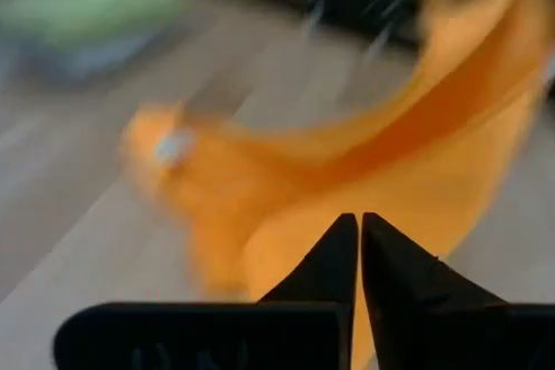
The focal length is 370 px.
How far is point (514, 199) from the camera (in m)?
0.375
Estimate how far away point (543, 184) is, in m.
0.407
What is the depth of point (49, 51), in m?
0.318
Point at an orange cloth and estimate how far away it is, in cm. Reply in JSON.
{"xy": [408, 163], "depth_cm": 18.8}
